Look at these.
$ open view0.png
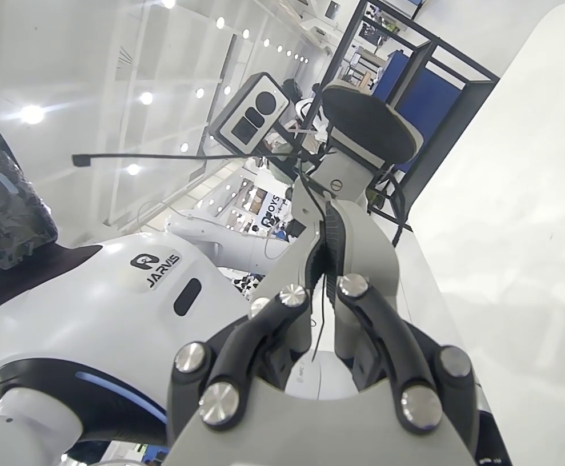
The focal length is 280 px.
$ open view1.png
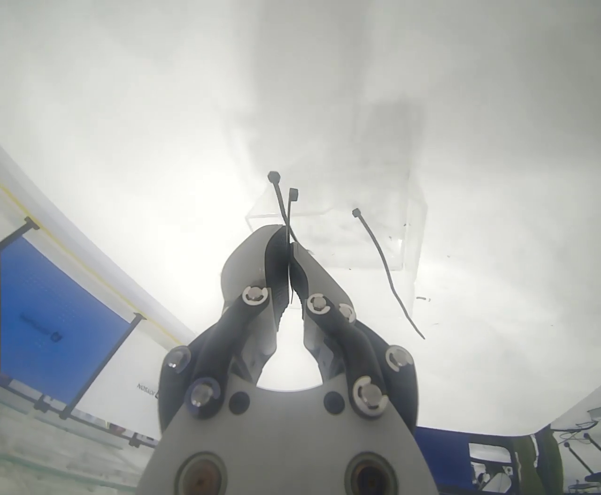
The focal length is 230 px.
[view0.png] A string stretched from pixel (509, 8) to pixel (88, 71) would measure 15.0ft.
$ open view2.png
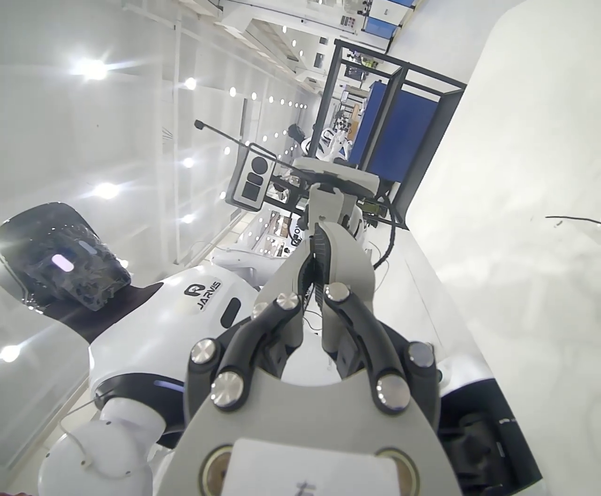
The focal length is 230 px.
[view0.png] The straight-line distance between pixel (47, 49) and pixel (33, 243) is 12.7ft.
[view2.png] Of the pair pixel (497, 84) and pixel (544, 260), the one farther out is pixel (497, 84).
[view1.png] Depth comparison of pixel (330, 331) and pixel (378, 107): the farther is pixel (378, 107).
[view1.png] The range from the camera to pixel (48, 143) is 0.6ft.
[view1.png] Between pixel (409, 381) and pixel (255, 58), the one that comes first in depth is pixel (409, 381).
